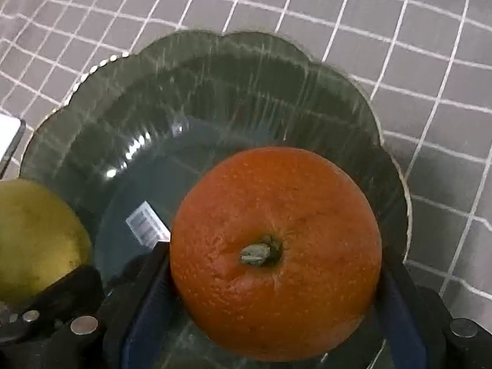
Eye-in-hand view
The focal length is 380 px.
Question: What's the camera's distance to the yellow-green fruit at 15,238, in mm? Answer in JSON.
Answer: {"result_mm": 135}

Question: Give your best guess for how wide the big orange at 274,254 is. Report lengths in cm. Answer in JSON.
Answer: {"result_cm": 5.1}

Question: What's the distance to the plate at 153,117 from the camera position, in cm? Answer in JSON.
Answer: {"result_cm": 24.2}

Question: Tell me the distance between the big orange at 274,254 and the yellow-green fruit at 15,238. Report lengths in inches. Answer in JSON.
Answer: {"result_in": 5.0}

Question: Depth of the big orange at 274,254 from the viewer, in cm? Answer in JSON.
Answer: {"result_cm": 7.8}

